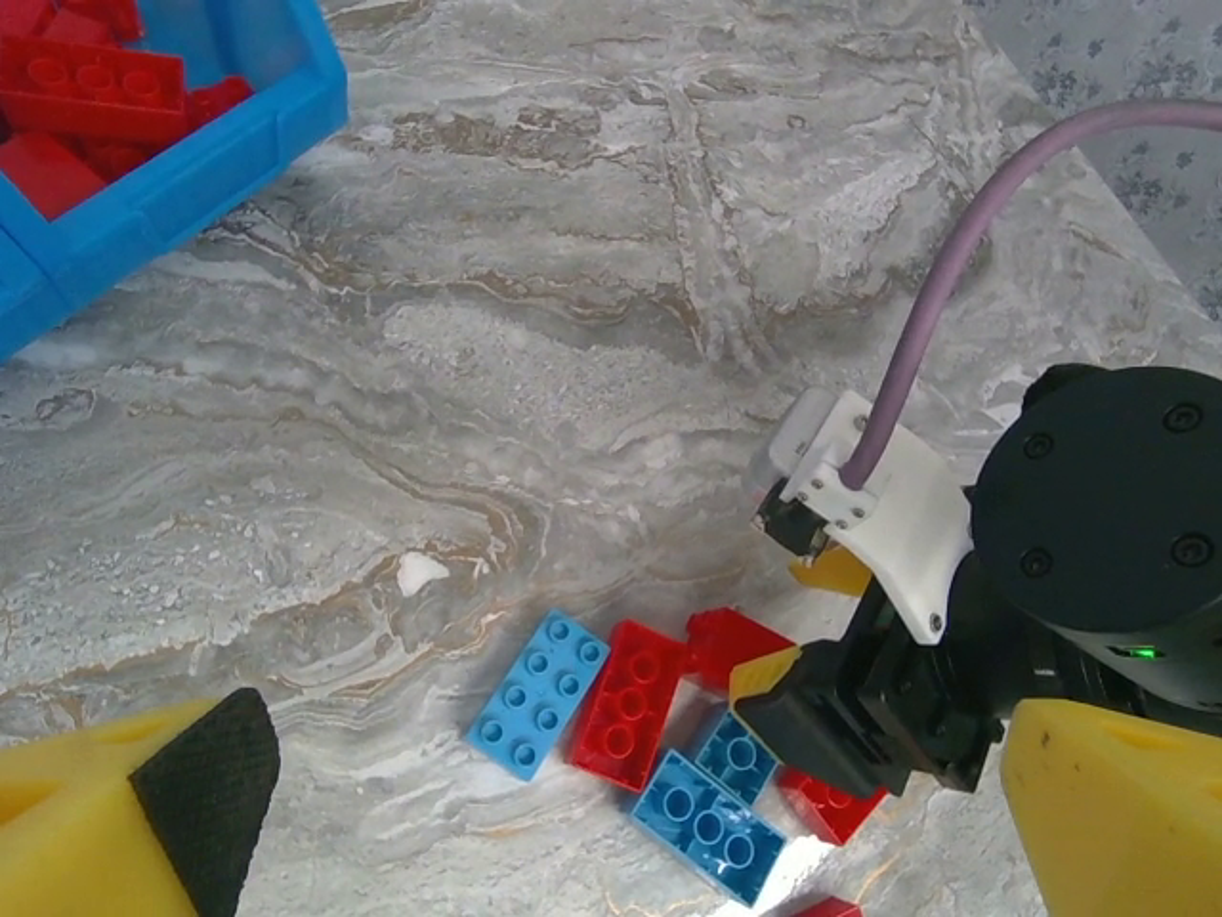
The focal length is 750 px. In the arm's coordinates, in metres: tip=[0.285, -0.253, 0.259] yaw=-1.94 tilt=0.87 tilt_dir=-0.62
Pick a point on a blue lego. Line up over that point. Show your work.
Blue lego: at (728, 753)
Going straight down, the gripper lands at: (461, 758)
Gap right in the picture ~ 0.109 m
Gap up in the picture ~ 0.003 m
Picture right, in the arm's axes = (cos(yaw), sin(yaw)) = (cos(-1.94), sin(-1.94)) = (-0.361, -0.933)
Picture up, in the arm's axes = (-sin(yaw), cos(yaw)) = (0.933, -0.361)
Move = gap right * picture right + gap up * picture up = 0.109 * (-0.361, -0.933) + 0.003 * (0.933, -0.361) = (-0.037, -0.103) m
Goal = tip + move = (0.285, -0.253) + (-0.037, -0.103) = (0.248, -0.356) m
Distance to move = sqrt((-0.037)**2 + (-0.103)**2) = 0.109 m
Lined up already (within 0.02 m)? 0.109 >= 0.02, so no
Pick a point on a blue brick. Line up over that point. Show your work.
Blue brick: at (524, 717)
Going straight down, the gripper lands at: (461, 758)
Gap right in the picture ~ 0.022 m
Gap up in the picture ~ 0.015 m
Picture right, in the arm's axes = (cos(yaw), sin(yaw)) = (cos(-1.94), sin(-1.94)) = (-0.361, -0.933)
Picture up, in the arm's axes = (-sin(yaw), cos(yaw)) = (0.933, -0.361)
Move = gap right * picture right + gap up * picture up = 0.022 * (-0.361, -0.933) + 0.015 * (0.933, -0.361) = (0.006, -0.026) m
Goal = tip + move = (0.285, -0.253) + (0.006, -0.026) = (0.291, -0.279) m
Distance to move = sqrt(0.006**2 + (-0.026)**2) = 0.027 m
Lined up already (within 0.02 m)? 0.027 >= 0.02, so no
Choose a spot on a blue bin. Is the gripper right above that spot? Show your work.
Blue bin: at (62, 262)
Going straight down, the gripper lands at: (461, 758)
Gap right in the picture ~ -0.166 m
Gap up in the picture ~ 0.168 m
Picture right, in the arm's axes = (cos(yaw), sin(yaw)) = (cos(-1.94), sin(-1.94)) = (-0.361, -0.933)
Picture up, in the arm's axes = (-sin(yaw), cos(yaw)) = (0.933, -0.361)
Move = gap right * picture right + gap up * picture up = -0.166 * (-0.361, -0.933) + 0.168 * (0.933, -0.361) = (0.217, 0.094) m
Goal = tip + move = (0.285, -0.253) + (0.217, 0.094) = (0.502, -0.159) m
Distance to move = sqrt(0.217**2 + 0.094**2) = 0.236 m
Lined up (within 0.02 m)? 0.236 >= 0.02, so no
